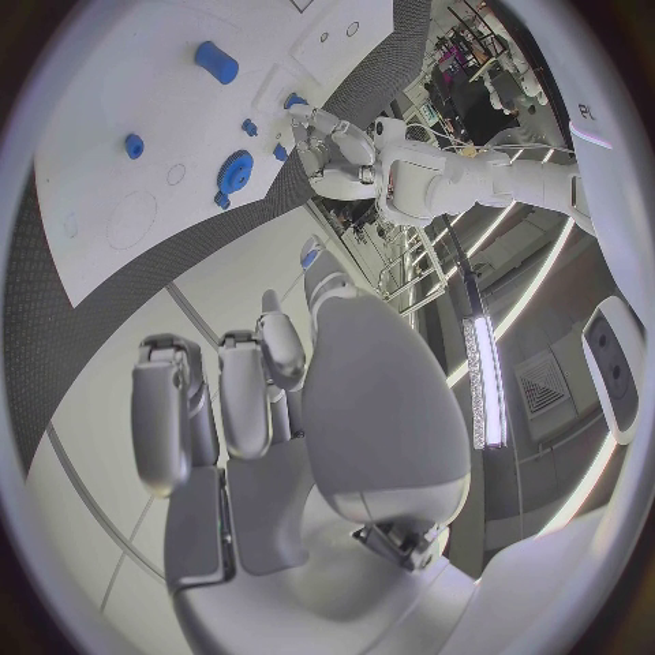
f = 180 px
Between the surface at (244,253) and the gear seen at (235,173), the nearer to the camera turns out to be the gear seen at (235,173).
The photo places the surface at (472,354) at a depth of 511 millimetres.
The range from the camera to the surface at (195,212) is 226 millimetres.
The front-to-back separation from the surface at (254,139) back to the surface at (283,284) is 1084 millimetres.
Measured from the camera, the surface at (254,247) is 1146 millimetres away.
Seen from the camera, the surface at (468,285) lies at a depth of 578 millimetres.
